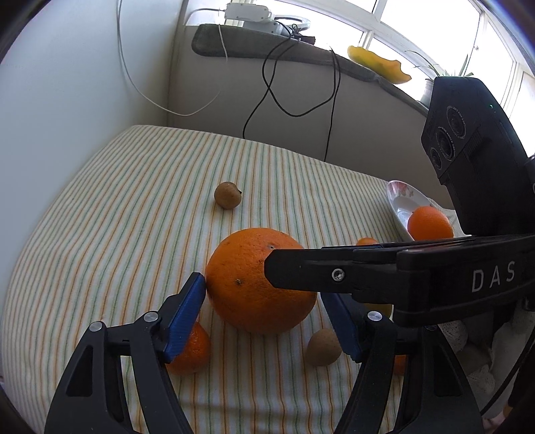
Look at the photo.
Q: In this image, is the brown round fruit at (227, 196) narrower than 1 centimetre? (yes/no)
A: No.
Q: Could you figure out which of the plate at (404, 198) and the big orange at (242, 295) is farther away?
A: The plate.
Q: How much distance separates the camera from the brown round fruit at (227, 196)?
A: 19.0 centimetres.
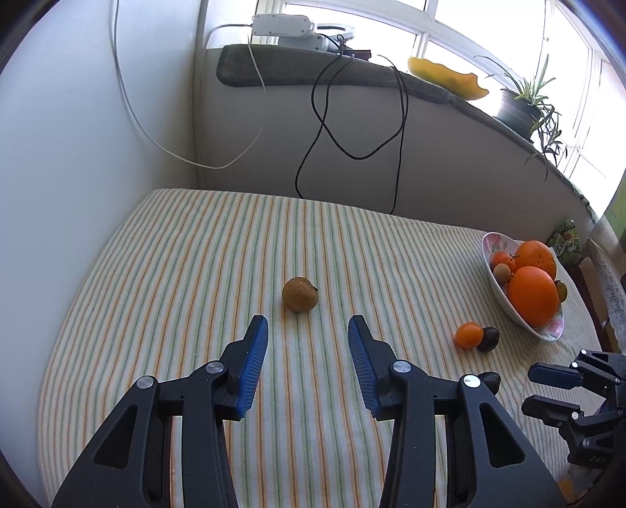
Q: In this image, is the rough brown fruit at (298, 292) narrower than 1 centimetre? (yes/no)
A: No.
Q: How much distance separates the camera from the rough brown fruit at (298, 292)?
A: 17.1 centimetres.
